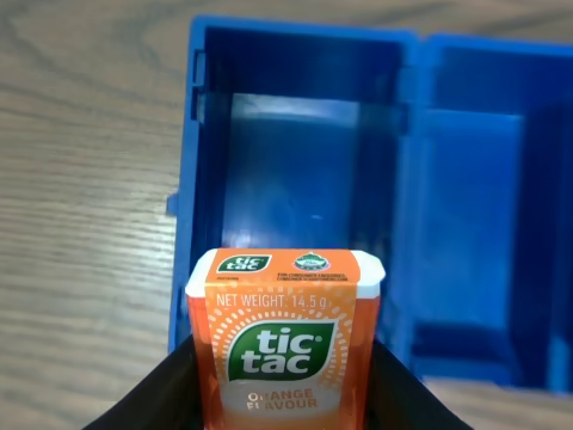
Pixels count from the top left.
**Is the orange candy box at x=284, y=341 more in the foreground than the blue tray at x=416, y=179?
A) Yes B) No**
A

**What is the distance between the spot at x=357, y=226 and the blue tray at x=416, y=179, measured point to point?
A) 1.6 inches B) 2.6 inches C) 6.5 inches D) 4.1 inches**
B

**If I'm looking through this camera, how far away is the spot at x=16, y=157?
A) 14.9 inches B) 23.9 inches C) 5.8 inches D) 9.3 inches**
D

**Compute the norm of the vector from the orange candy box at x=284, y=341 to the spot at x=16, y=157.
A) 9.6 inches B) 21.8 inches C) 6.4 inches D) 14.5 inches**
A

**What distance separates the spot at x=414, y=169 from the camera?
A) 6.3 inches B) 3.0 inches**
A

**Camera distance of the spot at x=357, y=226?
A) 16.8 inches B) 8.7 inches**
B

